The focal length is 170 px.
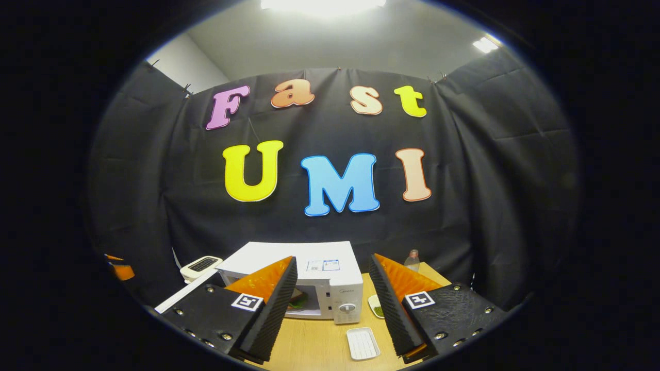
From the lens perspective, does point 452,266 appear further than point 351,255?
Yes

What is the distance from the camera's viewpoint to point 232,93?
678mm

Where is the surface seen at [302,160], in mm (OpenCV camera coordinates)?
(-130, -151, 751)

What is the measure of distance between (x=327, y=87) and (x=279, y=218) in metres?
0.84

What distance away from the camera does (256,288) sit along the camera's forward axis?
0.274 ft

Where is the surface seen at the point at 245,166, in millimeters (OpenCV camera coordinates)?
(-397, -119, 693)

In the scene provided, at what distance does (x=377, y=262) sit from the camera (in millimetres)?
126

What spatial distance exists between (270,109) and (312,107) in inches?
8.69

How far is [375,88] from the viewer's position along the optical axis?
0.81 metres

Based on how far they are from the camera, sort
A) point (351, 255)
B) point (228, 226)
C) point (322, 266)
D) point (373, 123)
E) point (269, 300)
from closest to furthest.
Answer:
point (269, 300) → point (322, 266) → point (351, 255) → point (228, 226) → point (373, 123)

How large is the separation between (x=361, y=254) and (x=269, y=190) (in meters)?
0.56

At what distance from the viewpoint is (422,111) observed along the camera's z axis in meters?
0.82

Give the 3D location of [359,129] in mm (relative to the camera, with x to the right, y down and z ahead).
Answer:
(145, -346, 788)

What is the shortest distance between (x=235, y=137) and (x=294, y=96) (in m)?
0.39

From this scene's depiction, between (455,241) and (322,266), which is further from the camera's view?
(455,241)

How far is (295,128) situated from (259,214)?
49.0 cm

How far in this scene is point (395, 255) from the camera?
75.2 centimetres

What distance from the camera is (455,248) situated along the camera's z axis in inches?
28.40

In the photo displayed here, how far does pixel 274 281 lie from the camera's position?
9.8cm

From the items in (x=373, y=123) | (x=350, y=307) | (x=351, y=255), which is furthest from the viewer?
(x=373, y=123)

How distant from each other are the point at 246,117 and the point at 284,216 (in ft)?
1.99

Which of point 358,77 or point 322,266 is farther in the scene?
point 358,77

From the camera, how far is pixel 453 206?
0.76 meters
